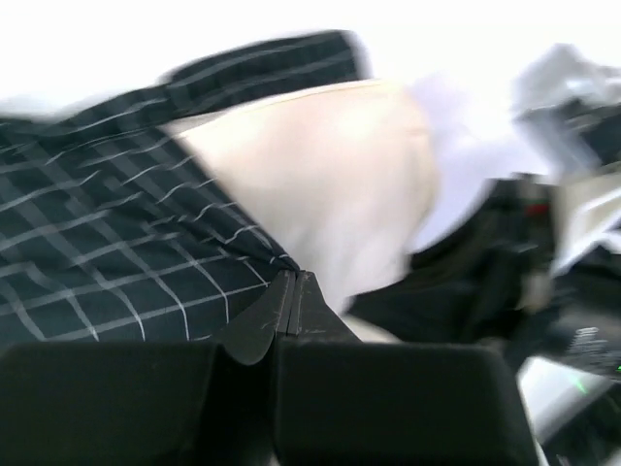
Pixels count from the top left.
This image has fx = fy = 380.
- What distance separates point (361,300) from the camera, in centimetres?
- About 22.1 cm
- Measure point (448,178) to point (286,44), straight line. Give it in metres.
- About 0.184 m
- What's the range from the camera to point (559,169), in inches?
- About 5.5 in
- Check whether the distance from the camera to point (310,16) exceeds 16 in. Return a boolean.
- False
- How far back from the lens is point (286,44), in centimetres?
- About 28.7 cm
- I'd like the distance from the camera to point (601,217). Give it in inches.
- About 5.2 in
